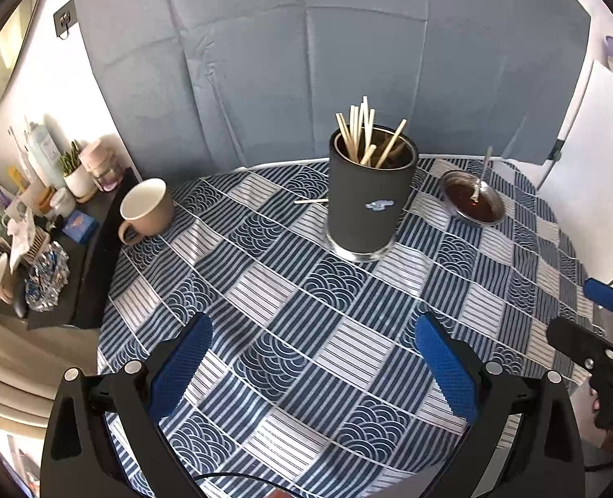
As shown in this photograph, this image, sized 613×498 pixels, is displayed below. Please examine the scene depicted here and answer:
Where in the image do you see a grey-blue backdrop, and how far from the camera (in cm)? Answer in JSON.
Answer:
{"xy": [313, 59], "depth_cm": 31.9}

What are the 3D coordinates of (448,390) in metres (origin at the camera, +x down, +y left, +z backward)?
(0.052, -0.052, -0.072)

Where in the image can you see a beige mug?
(145, 209)

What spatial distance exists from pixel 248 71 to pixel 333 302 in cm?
37.6

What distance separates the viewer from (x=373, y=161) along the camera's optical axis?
1.011 feet

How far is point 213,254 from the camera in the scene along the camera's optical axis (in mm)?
380

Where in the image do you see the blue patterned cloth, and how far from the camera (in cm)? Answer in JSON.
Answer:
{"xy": [297, 346], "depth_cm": 29.9}

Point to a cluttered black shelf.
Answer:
(55, 223)

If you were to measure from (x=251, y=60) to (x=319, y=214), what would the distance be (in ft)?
0.928

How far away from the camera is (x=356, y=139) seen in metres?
0.292

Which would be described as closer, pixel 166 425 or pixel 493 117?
pixel 166 425

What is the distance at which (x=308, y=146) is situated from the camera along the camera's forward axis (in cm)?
46.9

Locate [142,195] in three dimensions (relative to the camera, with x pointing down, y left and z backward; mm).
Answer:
(-98, 302, -386)

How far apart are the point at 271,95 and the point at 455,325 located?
18.13 inches

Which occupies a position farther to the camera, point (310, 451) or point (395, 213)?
point (395, 213)

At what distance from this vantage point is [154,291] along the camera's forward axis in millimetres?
342

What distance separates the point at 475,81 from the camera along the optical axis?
34.1cm

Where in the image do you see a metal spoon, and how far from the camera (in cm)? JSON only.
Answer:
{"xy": [478, 183], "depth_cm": 41.7}

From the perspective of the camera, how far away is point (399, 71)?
1.120 ft

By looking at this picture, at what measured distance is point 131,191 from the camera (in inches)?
15.04

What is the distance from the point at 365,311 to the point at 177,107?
1.477 feet

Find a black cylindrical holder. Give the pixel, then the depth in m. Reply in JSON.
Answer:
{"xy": [369, 198], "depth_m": 0.272}

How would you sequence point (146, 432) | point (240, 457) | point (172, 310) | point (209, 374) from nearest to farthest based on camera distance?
point (146, 432) < point (240, 457) < point (209, 374) < point (172, 310)
